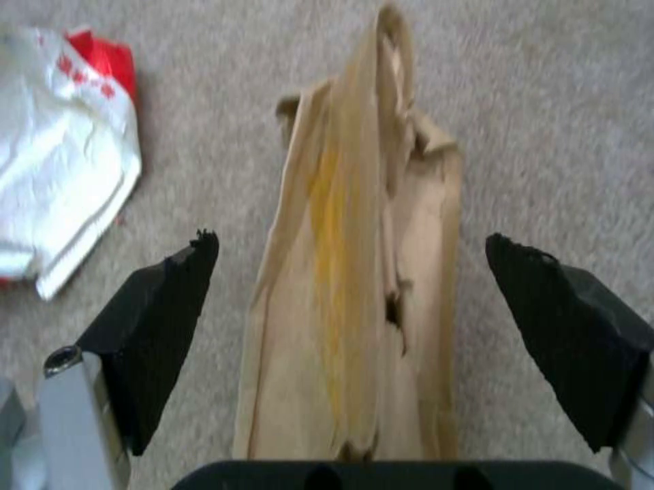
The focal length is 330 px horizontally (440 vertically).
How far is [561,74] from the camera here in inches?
7.72

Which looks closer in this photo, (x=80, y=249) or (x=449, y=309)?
(x=449, y=309)

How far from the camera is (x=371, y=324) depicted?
0.099m

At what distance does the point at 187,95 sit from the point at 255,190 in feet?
0.259

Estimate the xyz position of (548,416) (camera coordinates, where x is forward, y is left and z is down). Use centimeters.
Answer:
(13.6, -9.0, 5.2)

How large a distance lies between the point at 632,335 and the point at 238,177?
17.3 cm

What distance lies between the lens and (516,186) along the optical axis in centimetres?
17.4

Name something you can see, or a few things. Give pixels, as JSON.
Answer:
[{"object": "tan-yellow wrapper", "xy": [354, 286]}]

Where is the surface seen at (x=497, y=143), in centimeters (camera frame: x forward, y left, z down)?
(18.4, -9.3, -4.3)

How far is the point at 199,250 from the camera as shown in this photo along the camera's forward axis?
105mm

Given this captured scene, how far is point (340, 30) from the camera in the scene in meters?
0.226

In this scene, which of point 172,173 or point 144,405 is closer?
point 144,405

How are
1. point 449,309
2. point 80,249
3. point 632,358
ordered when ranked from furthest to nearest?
point 80,249 → point 449,309 → point 632,358

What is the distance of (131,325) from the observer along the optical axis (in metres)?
0.073

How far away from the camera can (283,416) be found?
0.119m

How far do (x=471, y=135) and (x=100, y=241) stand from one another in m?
0.213

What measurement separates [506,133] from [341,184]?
118 mm

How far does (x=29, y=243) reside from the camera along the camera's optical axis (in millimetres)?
166
